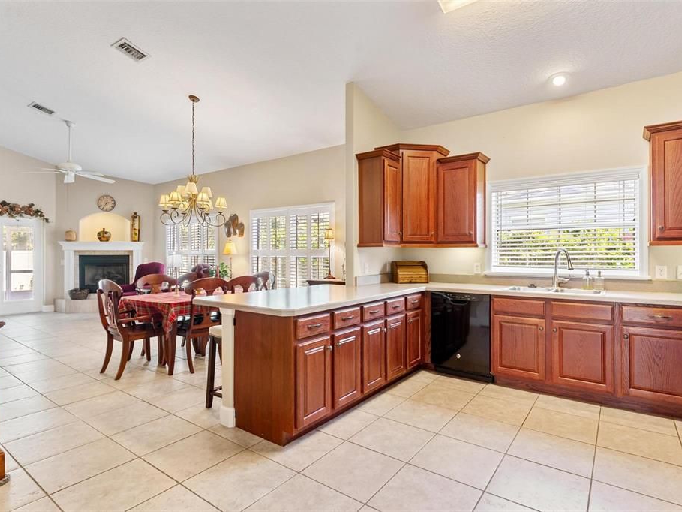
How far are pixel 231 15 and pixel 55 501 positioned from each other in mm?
3475

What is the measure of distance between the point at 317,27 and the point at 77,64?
3046 mm

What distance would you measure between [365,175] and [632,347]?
2.73 meters

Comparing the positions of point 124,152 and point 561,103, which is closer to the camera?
point 561,103

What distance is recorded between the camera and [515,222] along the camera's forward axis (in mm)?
3986

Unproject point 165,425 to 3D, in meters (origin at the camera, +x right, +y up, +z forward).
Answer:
(-1.25, -1.21, 2.75)

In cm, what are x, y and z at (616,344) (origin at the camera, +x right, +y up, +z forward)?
(216, -69, 290)

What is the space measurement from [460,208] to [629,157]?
5.01 ft

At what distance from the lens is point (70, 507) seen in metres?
1.86

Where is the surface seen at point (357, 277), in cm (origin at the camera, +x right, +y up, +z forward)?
(18, -22, 393)

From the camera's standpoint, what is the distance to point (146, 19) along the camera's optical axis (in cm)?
343

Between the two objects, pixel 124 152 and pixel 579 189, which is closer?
pixel 579 189

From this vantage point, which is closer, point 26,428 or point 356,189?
point 26,428

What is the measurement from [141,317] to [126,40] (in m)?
2.75

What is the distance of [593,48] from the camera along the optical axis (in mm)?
3001

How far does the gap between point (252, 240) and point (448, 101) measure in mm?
4633

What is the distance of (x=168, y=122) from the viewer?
571cm

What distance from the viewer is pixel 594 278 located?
11.4ft

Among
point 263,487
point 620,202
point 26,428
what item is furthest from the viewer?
point 620,202

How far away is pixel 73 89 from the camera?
4.99 metres

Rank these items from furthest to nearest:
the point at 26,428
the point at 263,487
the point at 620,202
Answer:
the point at 620,202, the point at 26,428, the point at 263,487

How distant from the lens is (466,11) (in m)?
2.87

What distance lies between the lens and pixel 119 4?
329cm
